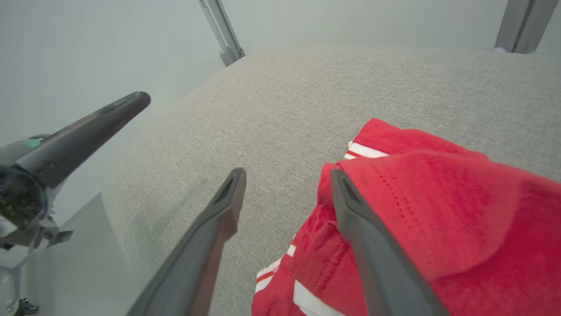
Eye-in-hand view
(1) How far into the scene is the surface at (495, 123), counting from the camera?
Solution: 183 millimetres from the camera.
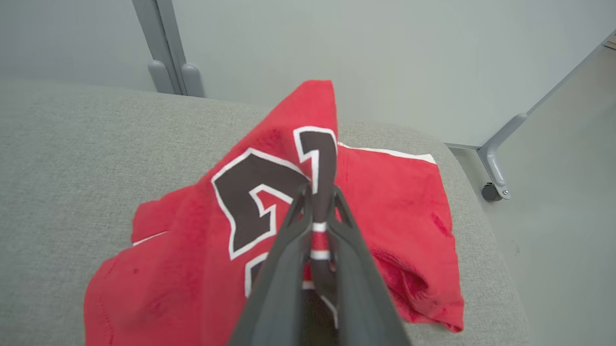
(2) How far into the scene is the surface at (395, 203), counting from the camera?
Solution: 236 millimetres from the camera.
